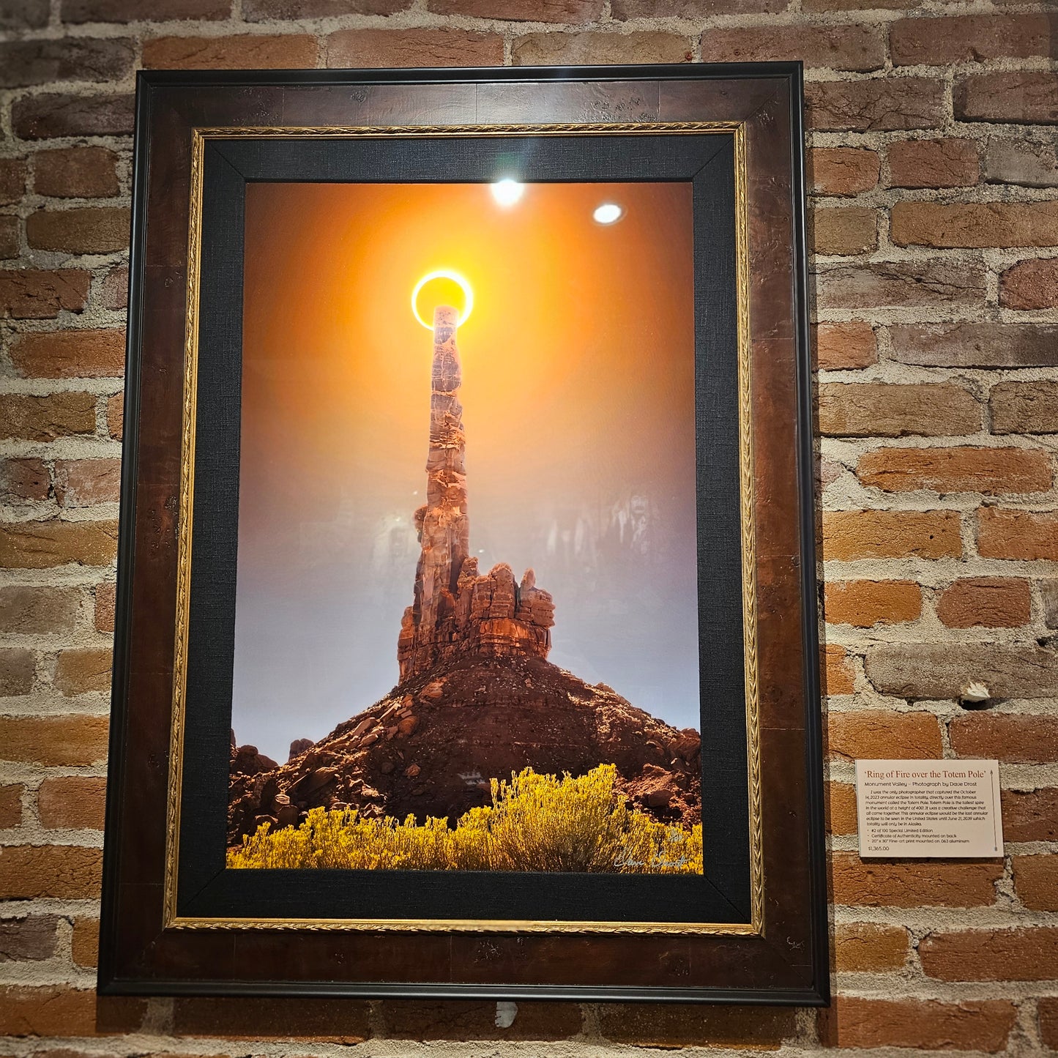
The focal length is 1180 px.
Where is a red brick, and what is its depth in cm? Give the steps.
Pixel: (958, 471)
Endpoints: (856, 468), (1051, 471)
Size in the image = √((1051 − 856)² + (471 − 468)²) = 195 px
Physical size ≈ 20.8 cm
Depth = focal length × physical size ÷ size in the image = 1180 × 20.8 ÷ 195 = 125.9 cm
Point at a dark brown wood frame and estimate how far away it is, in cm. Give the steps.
Pixel: (766, 520)
Endpoints: (468, 991), (480, 70)
Size in the image = √((480 − 468)² + (991 − 70)²) = 921 px
Physical size ≈ 97.5 cm
Depth = focal length × physical size ÷ size in the image = 1180 × 97.5 ÷ 921 = 124.9 cm
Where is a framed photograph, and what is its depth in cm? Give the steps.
Pixel: (468, 539)
Endpoints: (461, 991), (474, 70)
Size in the image = √((474 − 461)² + (991 − 70)²) = 921 px
Physical size ≈ 98.1 cm
Depth = focal length × physical size ÷ size in the image = 1180 × 98.1 ÷ 921 = 125.7 cm
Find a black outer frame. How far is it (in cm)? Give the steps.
Pixel: (803, 501)
Endpoints: (454, 69), (492, 996)
Size in the image = √((492 − 454)² + (996 − 69)²) = 928 px
Physical size ≈ 97.9 cm
Depth = focal length × physical size ÷ size in the image = 1180 × 97.9 ÷ 928 = 124.5 cm
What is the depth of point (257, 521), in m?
1.266
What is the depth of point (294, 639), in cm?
125.3
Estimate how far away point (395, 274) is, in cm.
128.7
